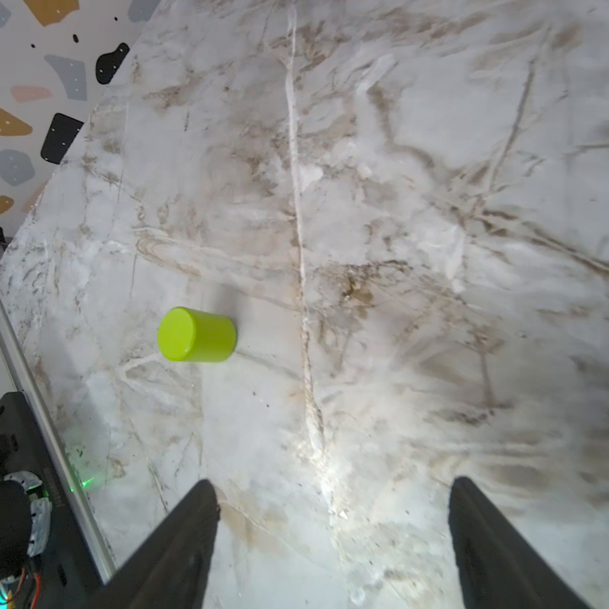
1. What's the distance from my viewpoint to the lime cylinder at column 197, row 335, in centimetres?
19.7 centimetres
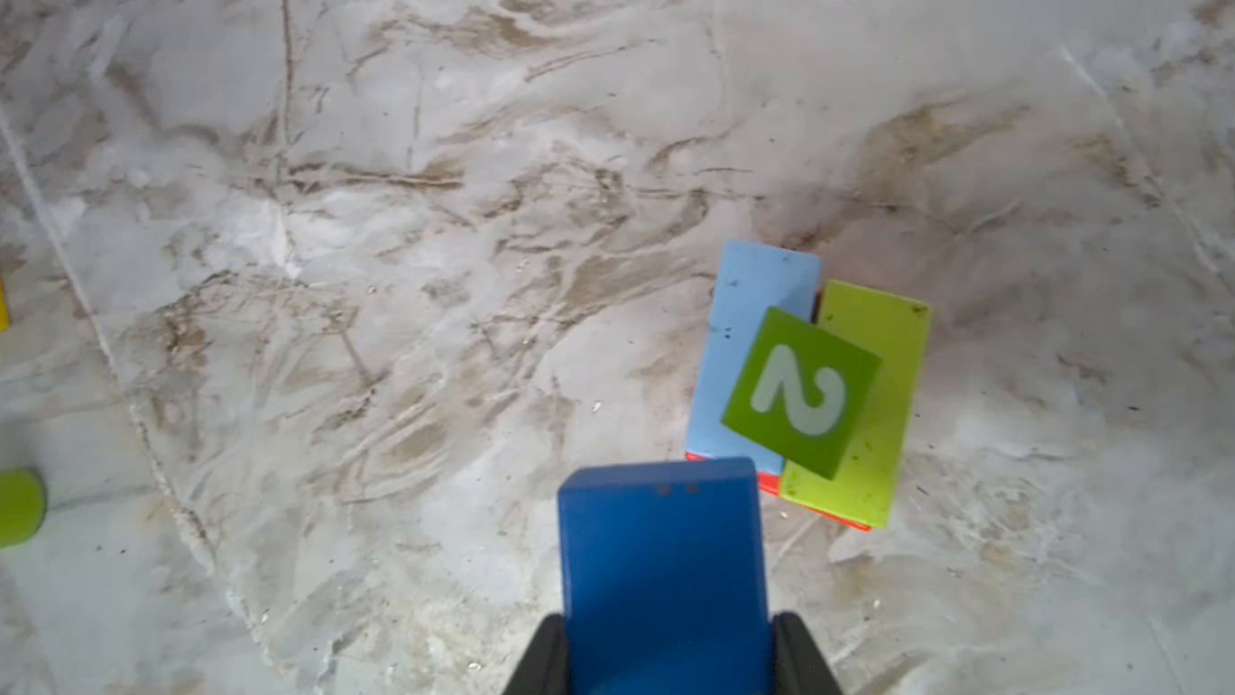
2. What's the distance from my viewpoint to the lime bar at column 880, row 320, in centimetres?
17.2 centimetres
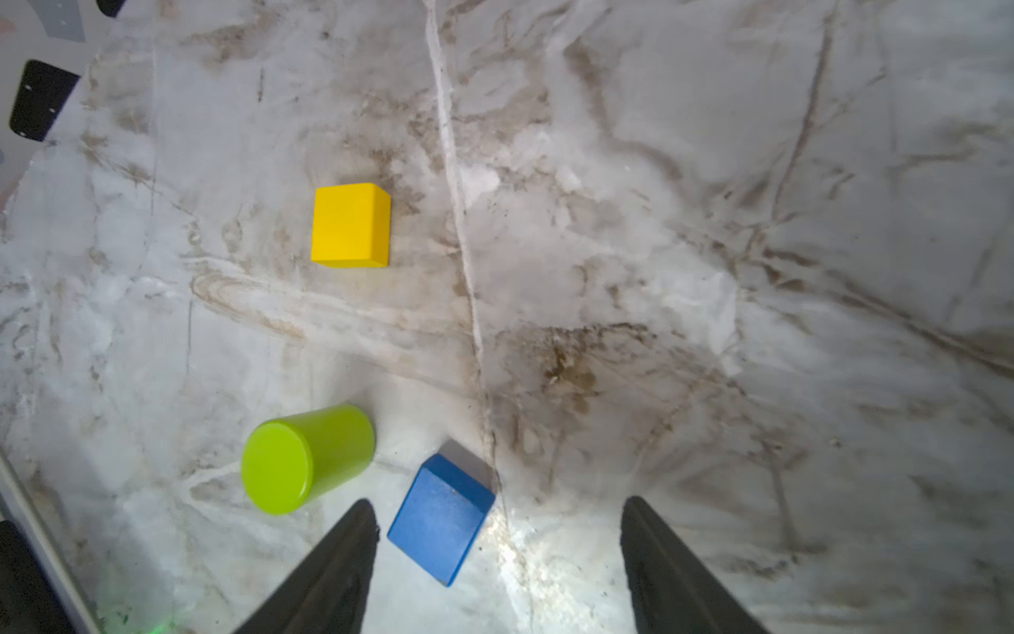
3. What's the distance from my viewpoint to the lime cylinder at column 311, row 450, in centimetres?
12.1 centimetres
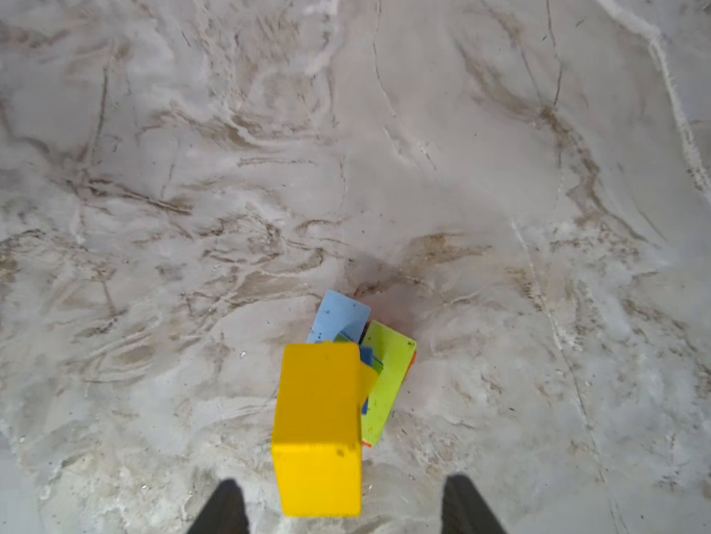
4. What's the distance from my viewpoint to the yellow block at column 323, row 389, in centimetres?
17.1 centimetres
